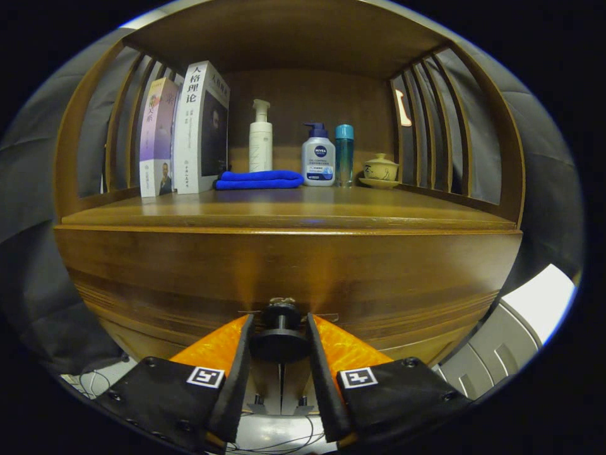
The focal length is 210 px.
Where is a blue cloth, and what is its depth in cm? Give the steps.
Pixel: (267, 179)
Edge pixels: (216, 180), (302, 178)
Size in the image = sqrt((302 - 216)**2 + (180 - 178)**2) = 86 px
True size ~ 13.2 cm
Distance from the camera = focal length * true size / size in the image = 210 * 13.2 / 86 = 32.2 cm
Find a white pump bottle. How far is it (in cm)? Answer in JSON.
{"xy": [259, 127], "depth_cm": 32.2}
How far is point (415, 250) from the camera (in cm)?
12.6
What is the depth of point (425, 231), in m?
0.123
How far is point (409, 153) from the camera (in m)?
0.369
